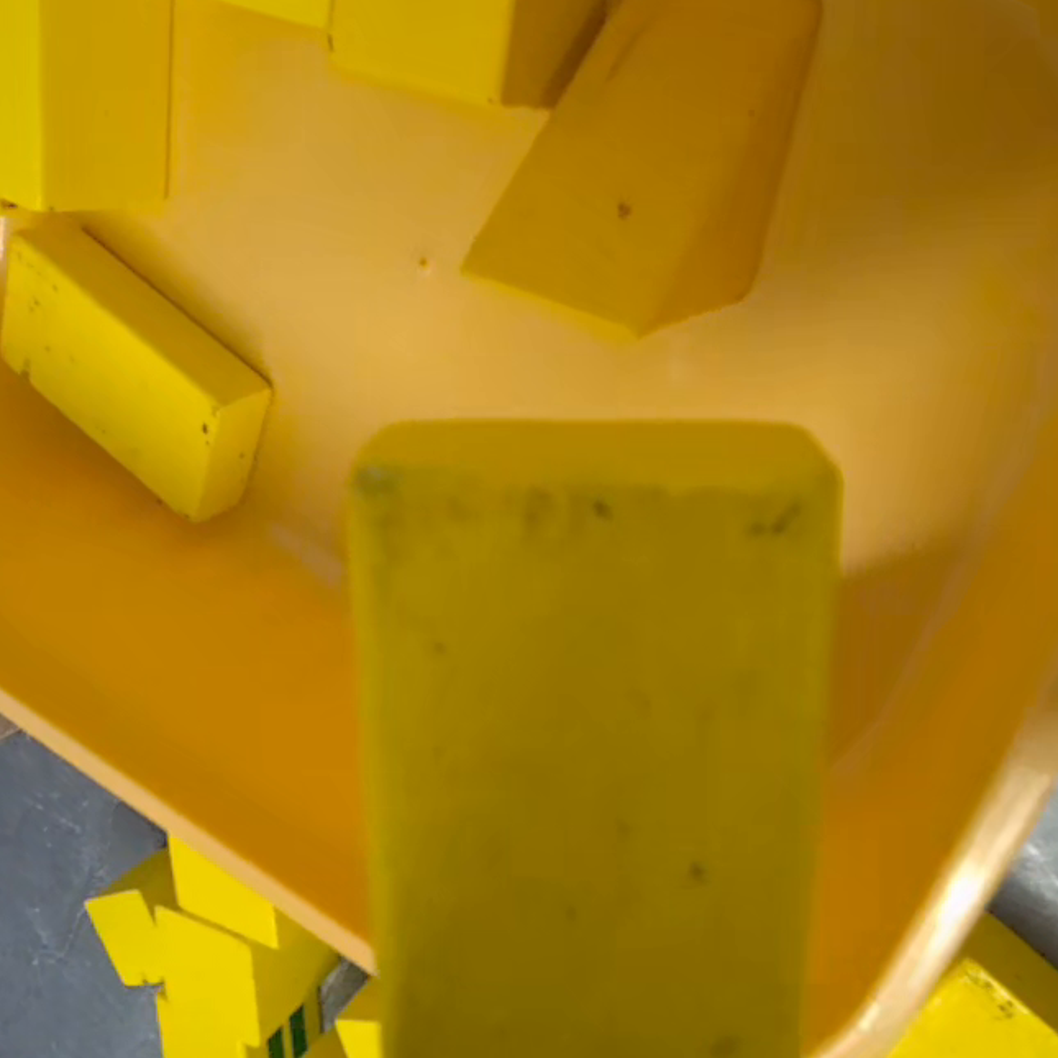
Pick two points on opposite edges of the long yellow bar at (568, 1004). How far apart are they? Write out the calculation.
True size ≈ 2.8 cm
Edge pixels: (387, 1004), (798, 1004)
Size in pixels = 798 − 387 = 411 px
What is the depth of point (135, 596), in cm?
21.7
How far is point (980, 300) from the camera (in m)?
0.159
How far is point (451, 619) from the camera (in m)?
0.067
